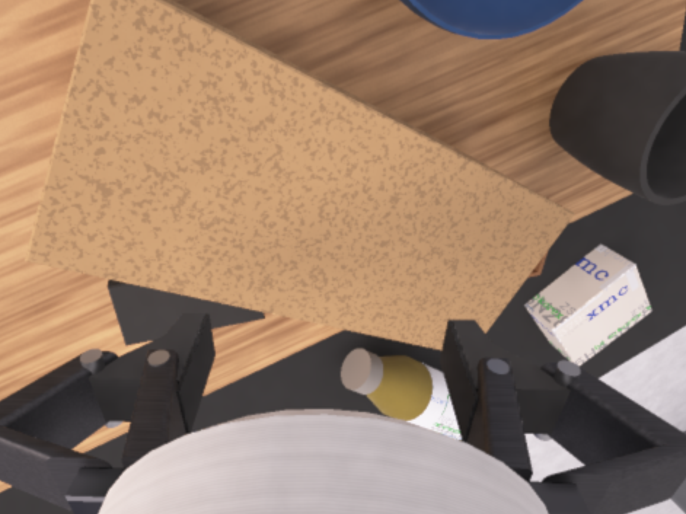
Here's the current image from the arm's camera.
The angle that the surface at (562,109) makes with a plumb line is 12°.
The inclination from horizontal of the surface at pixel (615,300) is 0°.
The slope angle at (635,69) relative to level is 84°.
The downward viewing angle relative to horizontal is 52°.
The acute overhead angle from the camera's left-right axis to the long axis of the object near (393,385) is 41°.
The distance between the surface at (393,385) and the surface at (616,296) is 19.7 centimeters.
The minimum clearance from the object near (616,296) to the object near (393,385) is 7.5 centimeters.
